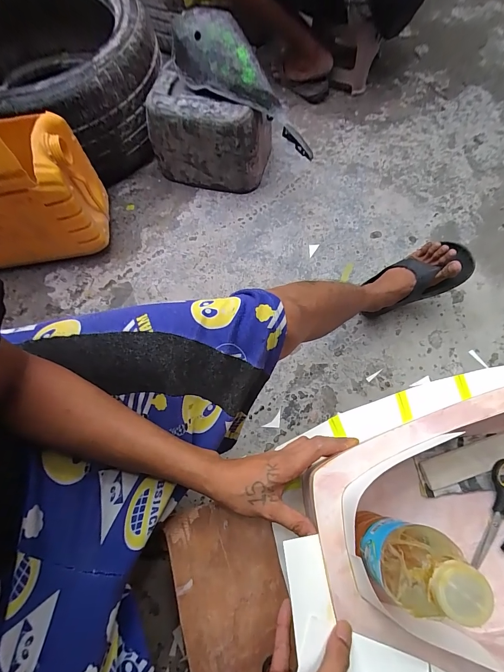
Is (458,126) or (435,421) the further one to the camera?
(458,126)

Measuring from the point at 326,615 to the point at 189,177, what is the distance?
1.065 meters

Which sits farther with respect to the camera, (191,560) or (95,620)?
(191,560)

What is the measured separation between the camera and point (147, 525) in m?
0.350

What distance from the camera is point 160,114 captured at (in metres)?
0.874

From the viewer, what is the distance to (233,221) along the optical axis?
96.0cm

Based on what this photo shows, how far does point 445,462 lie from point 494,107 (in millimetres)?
1317

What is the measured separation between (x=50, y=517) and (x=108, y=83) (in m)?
0.990

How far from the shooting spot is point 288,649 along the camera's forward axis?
26.2cm

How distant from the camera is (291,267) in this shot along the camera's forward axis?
887 mm

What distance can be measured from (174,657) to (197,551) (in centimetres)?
33.7

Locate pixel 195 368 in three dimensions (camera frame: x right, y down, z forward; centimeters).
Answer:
(-6.4, 4.2, 36.2)

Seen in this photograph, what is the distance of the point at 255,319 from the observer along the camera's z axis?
0.358 meters

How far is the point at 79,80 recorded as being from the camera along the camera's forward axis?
0.857 metres

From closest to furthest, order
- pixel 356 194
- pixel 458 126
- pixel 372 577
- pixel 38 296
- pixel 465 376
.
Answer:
pixel 372 577 → pixel 465 376 → pixel 38 296 → pixel 356 194 → pixel 458 126

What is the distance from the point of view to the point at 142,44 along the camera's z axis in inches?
36.63

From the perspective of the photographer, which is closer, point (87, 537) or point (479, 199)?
point (87, 537)

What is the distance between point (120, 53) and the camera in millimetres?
868

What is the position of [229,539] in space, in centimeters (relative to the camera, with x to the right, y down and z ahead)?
(-2.9, 28.4, 40.0)

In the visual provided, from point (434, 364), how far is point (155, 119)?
939 millimetres

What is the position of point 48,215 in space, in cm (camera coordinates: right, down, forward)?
(-46.5, -26.5, 78.0)

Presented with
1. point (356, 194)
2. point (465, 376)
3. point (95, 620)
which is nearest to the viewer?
point (95, 620)

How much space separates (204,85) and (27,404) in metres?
0.890
